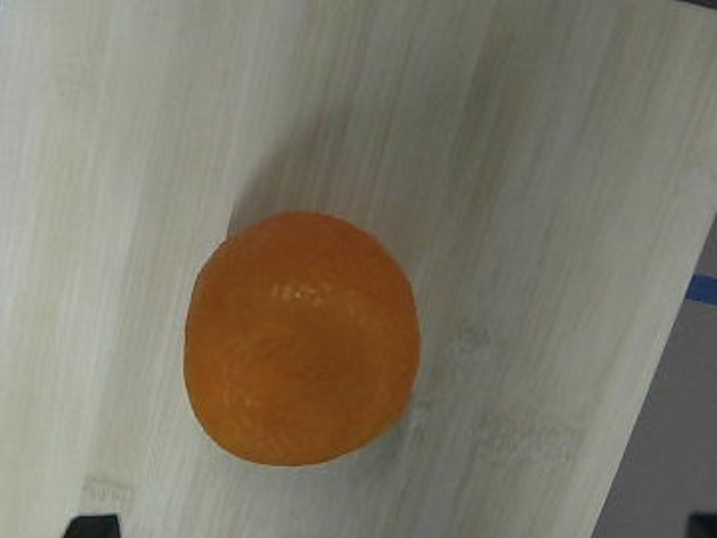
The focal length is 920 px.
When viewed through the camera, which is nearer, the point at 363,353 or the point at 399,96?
the point at 363,353

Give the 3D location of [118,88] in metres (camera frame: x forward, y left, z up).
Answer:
(0.294, 0.078, 0.058)

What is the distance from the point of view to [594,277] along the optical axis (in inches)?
12.73

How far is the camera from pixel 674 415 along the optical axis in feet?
1.16

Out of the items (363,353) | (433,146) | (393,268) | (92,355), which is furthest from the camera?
(92,355)

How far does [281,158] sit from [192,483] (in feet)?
0.42

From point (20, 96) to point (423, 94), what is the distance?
13.1cm

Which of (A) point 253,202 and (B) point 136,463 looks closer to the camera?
(A) point 253,202

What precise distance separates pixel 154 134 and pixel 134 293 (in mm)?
57

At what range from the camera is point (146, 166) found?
0.30m

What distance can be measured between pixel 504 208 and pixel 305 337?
97 mm

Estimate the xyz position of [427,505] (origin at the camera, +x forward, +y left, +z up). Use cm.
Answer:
(35.3, -2.5, -8.8)

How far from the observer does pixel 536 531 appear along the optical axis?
14.12 inches

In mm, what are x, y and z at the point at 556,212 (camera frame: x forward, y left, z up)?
(314, -67, 19)

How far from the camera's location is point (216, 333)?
25.4 cm

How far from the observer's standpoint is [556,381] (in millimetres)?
337

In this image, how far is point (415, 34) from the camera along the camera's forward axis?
29.2 centimetres

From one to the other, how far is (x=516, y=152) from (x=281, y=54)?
0.275 feet

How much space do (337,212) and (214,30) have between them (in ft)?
0.24

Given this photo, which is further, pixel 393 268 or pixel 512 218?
pixel 512 218

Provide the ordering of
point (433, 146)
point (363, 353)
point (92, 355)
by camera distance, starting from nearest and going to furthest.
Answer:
point (363, 353) → point (433, 146) → point (92, 355)

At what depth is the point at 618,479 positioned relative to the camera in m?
0.36

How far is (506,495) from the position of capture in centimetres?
35.2
